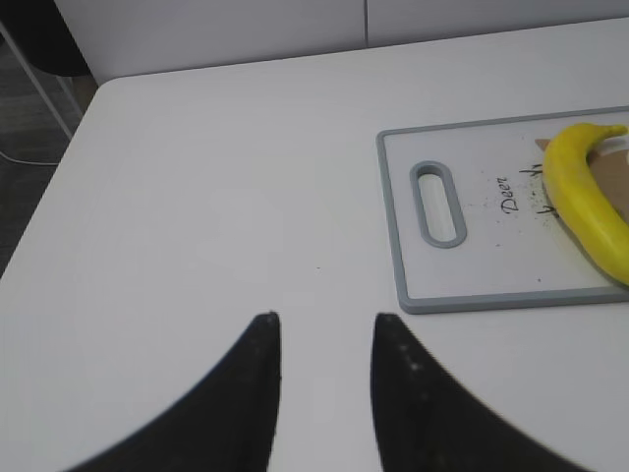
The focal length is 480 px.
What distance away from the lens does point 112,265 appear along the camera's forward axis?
46.6 centimetres

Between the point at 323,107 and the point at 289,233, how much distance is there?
202 mm

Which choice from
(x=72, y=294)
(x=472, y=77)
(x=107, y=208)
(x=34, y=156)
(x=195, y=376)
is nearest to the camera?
(x=195, y=376)

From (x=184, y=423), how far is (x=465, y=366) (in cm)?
32.3

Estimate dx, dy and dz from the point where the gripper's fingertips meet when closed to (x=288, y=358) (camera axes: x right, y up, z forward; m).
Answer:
(-0.025, -0.076, 0.260)

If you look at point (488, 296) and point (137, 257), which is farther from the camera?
point (137, 257)

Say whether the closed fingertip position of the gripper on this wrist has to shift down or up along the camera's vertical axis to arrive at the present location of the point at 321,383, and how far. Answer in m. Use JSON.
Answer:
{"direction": "down", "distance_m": 0.090}

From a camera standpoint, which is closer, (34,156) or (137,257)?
(137,257)

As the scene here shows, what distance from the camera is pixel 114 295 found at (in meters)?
0.442

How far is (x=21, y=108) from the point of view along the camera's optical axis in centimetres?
208.9

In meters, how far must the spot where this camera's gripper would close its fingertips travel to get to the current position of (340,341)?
0.271

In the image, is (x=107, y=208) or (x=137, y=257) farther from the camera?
(x=107, y=208)

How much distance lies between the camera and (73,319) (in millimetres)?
430

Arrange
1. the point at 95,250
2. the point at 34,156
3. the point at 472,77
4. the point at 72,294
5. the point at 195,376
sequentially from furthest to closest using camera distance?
1. the point at 34,156
2. the point at 472,77
3. the point at 95,250
4. the point at 72,294
5. the point at 195,376

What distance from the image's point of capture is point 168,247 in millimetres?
472

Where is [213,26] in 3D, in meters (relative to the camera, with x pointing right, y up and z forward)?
(-0.137, 0.258, 0.646)

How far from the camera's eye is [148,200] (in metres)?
0.521

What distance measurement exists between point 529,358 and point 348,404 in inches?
5.38

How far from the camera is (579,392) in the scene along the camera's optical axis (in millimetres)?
336

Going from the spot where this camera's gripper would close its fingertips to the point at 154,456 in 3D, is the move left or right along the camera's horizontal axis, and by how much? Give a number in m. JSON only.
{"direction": "left", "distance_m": 0.023}

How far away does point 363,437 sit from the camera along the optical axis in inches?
13.17

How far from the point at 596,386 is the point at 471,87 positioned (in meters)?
0.370

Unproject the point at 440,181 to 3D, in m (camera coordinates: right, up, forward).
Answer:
(0.124, 0.039, 0.484)

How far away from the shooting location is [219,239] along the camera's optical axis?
0.471m

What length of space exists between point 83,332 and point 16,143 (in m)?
1.842

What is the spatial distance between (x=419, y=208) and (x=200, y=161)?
255 mm

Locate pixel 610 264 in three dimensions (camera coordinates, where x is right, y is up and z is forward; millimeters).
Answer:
(223, -33, 370)
